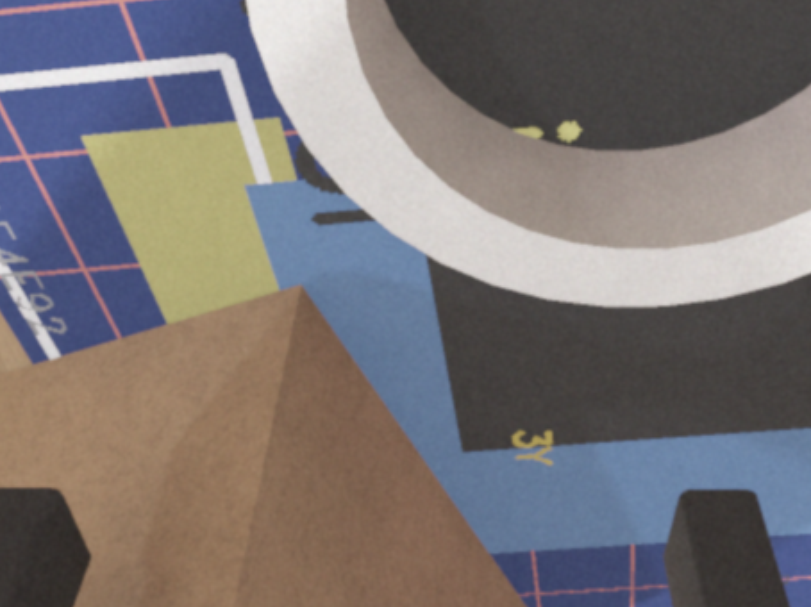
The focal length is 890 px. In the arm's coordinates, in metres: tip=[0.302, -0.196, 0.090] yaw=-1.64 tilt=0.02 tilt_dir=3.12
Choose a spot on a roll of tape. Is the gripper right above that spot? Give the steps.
Roll of tape: at (668, 200)
Going straight down, the gripper lands at: (399, 253)
Offset right in the image ≈ 0.041 m
Offset up in the image ≈ 0.023 m
Image right, in the arm's axes = (cos(yaw), sin(yaw)) = (cos(-1.64), sin(-1.64)) = (-0.069, -0.998)
Image up, in the arm's axes = (-sin(yaw), cos(yaw)) = (0.998, -0.069)
Move = offset right * image right + offset up * image up = 0.041 * (-0.069, -0.998) + 0.023 * (0.998, -0.069) = (0.020, -0.043) m
Goal = tip + move = (0.302, -0.196) + (0.020, -0.043) = (0.322, -0.239) m
Length of the move = sqrt(0.020^2 + (-0.043)^2) = 0.047 m
Lined up (within 0.02 m)? 0.047 >= 0.02, so no
